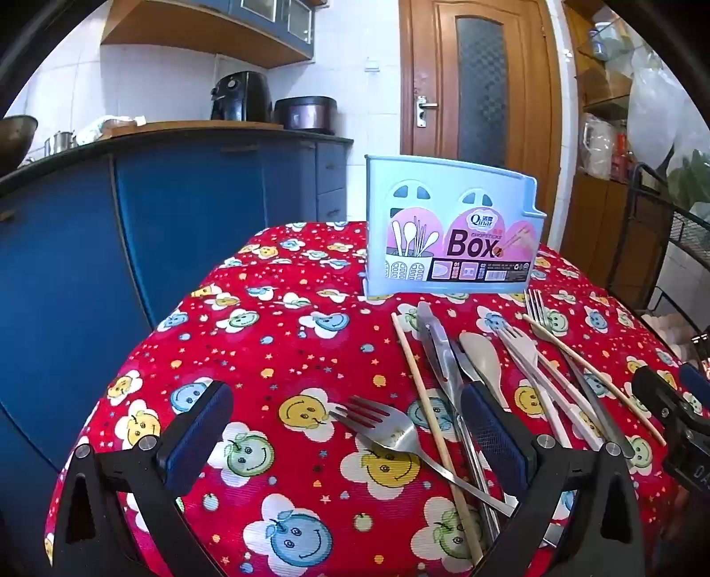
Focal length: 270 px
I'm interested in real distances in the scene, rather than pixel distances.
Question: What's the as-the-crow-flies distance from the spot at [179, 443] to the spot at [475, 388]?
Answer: Looks like 10.6 cm.

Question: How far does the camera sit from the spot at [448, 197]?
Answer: The spot at [448, 197] sits about 21.1 cm away.

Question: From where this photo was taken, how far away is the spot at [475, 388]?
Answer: The depth is 9.6 cm.

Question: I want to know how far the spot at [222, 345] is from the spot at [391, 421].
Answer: The distance is about 13.7 cm.

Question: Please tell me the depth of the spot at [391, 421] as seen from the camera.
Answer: Estimated at 13.0 cm.

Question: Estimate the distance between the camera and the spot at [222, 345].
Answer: I'd say 19.2 cm.

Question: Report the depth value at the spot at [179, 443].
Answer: I'd say 6.3 cm.

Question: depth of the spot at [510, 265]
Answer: Approximately 24.5 cm.

